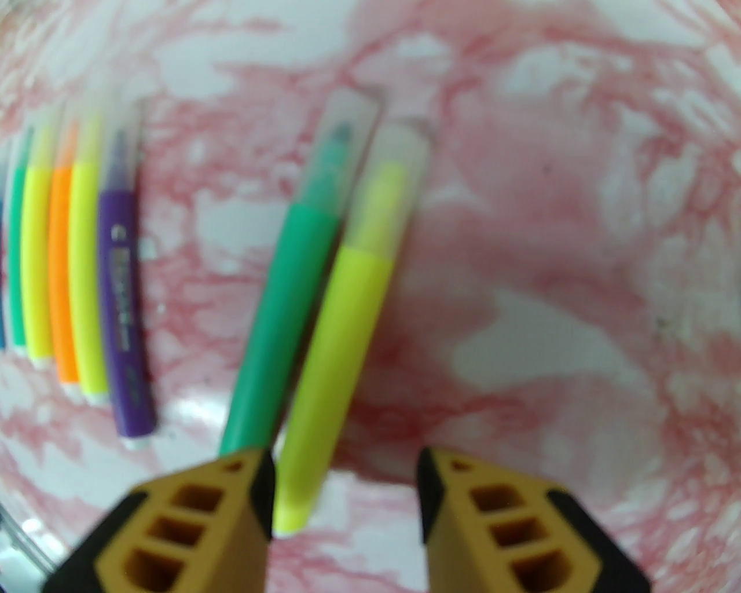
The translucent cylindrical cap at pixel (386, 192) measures 1.7 cm across.
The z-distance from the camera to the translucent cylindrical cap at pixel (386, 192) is 10.8 cm.
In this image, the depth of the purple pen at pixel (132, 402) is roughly 11.8 cm.
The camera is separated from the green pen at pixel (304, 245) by 10.4 cm.
